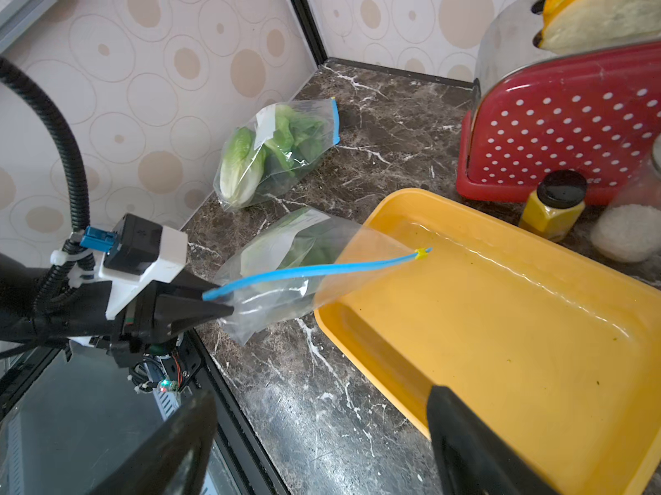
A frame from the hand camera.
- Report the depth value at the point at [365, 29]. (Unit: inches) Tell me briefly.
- Around 26.7 inches.
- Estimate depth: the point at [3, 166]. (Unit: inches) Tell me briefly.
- 19.6 inches.
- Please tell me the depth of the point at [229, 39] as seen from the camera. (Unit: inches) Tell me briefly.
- It's about 26.3 inches away.
